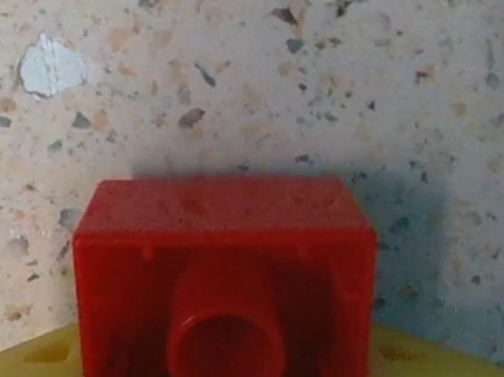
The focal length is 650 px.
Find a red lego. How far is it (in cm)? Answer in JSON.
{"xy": [223, 288], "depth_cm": 6.9}
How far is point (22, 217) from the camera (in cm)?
9.0
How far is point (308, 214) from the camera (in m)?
0.075
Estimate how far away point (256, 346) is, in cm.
7.1
